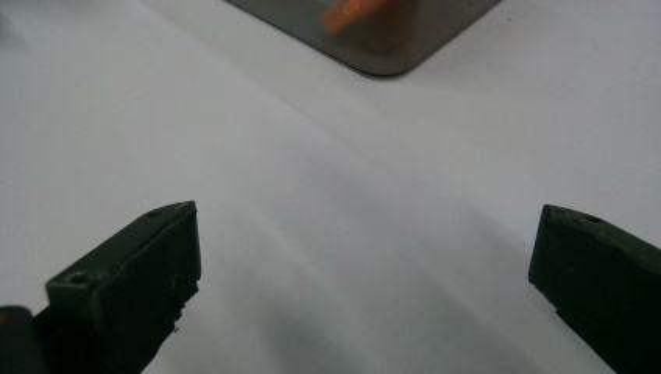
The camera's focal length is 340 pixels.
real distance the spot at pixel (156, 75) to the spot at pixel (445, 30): 0.169 meters
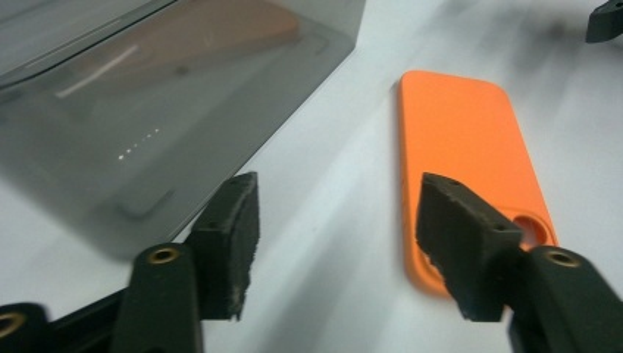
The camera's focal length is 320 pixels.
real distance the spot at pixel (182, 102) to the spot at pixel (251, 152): 0.060 meters
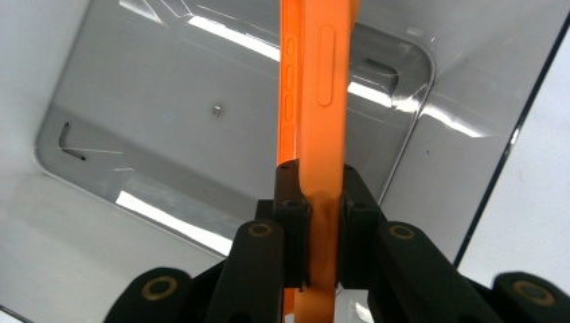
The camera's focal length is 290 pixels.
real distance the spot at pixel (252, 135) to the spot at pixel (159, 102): 0.065 meters
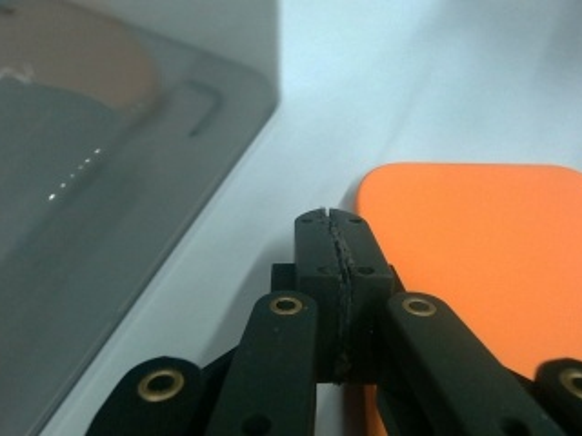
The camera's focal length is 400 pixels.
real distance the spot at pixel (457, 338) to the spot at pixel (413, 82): 0.119 meters
